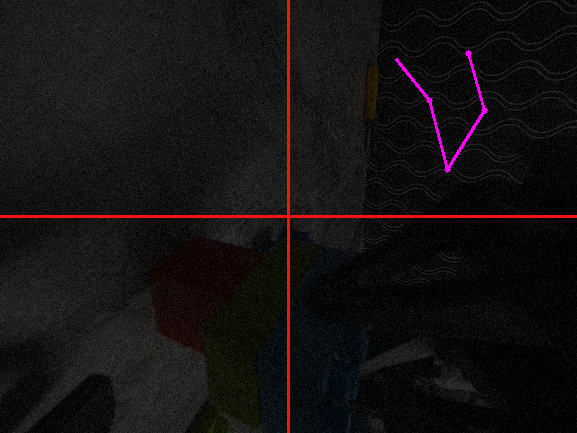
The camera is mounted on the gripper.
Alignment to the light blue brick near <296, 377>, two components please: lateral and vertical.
Right by 0.5 in, up by 0.4 in
